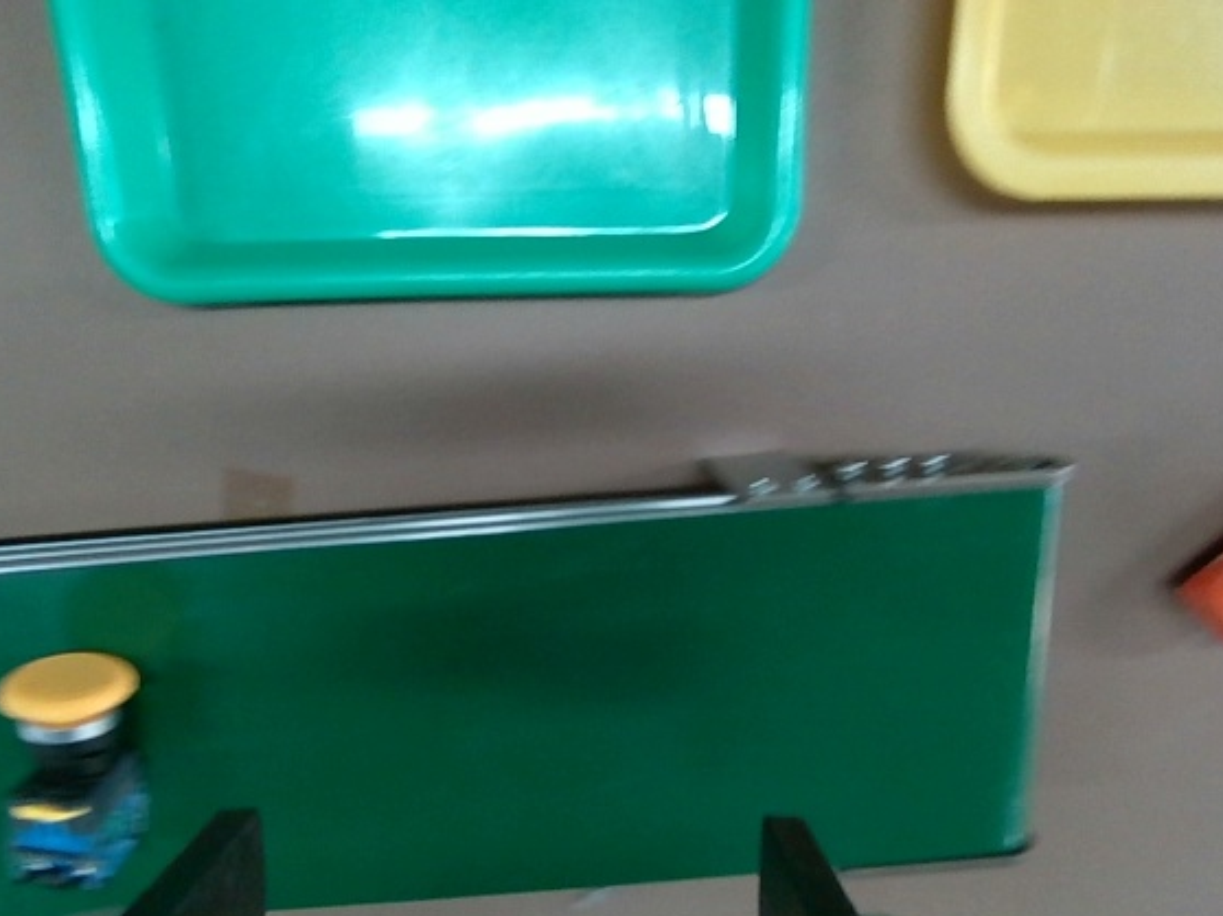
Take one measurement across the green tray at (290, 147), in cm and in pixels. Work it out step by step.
Real size ≈ 25.2 cm
Edge pixels: (79, 152), (801, 152)
Size in the image = 801 - 79 = 722 px
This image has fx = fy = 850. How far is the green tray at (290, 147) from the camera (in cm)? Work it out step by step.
Depth = focal length * real size / size in the image = 850 * 25.2 / 722 = 29.7 cm
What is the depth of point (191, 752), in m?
0.310
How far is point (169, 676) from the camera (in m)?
0.301
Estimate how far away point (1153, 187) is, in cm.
29.9
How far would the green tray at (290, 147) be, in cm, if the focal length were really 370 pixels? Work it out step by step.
Depth = focal length * real size / size in the image = 370 * 25.2 / 722 = 12.9 cm
